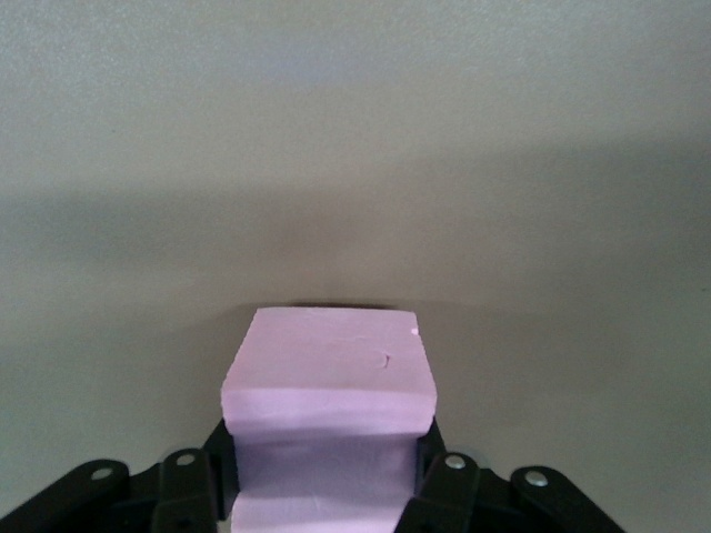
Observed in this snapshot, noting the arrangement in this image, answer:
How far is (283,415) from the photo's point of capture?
0.128 metres

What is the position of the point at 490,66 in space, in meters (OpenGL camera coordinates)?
(0.047, 0.074, -0.153)

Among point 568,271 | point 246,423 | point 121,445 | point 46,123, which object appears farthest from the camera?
point 121,445

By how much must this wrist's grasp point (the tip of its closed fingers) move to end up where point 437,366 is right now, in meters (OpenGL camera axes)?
(0.047, 0.017, -0.037)

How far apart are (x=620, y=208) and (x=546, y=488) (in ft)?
0.401

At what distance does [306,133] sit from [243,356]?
0.085 m

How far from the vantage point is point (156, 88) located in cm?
15.4

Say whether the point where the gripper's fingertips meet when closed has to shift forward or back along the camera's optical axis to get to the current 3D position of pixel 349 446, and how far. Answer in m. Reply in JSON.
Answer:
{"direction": "back", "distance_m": 0.031}

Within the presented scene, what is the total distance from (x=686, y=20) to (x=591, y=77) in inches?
1.32

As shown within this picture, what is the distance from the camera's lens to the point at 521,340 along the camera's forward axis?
0.197 metres

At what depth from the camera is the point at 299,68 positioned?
153 millimetres

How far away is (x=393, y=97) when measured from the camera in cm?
15.7

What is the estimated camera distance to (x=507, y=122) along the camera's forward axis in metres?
0.161

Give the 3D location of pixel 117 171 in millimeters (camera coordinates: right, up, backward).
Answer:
(-94, 39, -166)

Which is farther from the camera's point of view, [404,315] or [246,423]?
[404,315]

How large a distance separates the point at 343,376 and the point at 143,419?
0.430 ft

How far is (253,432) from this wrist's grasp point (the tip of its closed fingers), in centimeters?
4.3

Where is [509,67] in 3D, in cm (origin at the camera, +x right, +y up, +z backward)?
(5.4, 7.3, -15.4)

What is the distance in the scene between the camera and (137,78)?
15.3 cm

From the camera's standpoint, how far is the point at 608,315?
192 mm

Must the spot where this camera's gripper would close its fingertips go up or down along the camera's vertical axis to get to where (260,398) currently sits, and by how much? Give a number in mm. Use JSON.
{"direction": "up", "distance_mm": 25}

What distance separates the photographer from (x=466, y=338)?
0.643ft

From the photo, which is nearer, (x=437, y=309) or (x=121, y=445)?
(x=437, y=309)

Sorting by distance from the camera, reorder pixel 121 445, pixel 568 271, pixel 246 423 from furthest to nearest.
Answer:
pixel 121 445 → pixel 568 271 → pixel 246 423

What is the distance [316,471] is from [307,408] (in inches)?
0.96

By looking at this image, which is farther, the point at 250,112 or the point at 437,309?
the point at 437,309

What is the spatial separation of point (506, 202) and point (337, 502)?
127 millimetres
